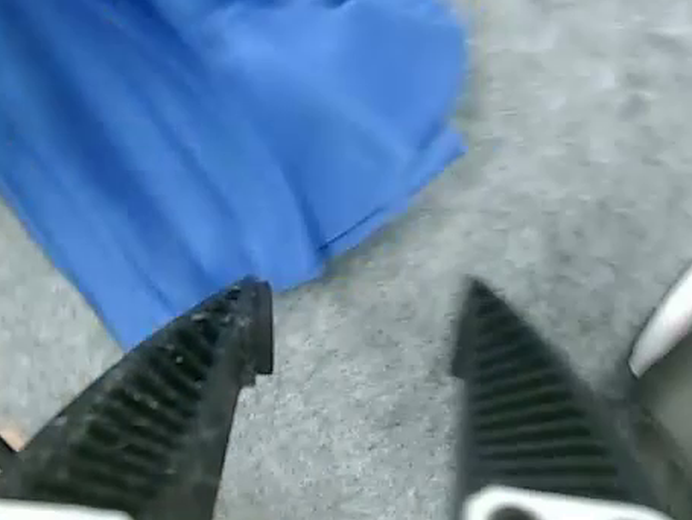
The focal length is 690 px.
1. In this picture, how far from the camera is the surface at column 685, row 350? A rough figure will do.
214 millimetres
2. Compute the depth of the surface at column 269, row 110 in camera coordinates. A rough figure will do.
176 millimetres
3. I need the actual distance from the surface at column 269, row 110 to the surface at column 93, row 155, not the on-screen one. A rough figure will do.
59 millimetres
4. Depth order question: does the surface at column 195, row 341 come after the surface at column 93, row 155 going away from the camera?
no
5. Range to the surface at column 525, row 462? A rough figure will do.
91 millimetres
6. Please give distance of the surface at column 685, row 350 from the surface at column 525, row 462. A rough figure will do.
146 millimetres
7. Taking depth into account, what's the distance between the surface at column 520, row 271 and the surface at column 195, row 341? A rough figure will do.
159 millimetres
